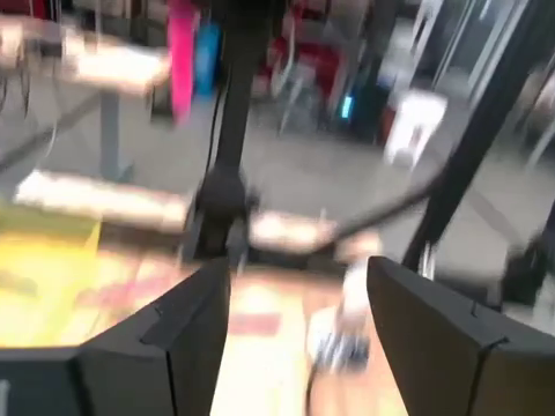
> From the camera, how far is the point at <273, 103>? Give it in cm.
About 405.1 cm.
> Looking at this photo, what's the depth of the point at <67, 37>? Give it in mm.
About 2106 mm.
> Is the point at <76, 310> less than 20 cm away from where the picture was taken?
No.
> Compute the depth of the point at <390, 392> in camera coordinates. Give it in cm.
About 52.8 cm.
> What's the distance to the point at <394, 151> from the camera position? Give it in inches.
About 150.0 in.
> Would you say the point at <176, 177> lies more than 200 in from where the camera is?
No.
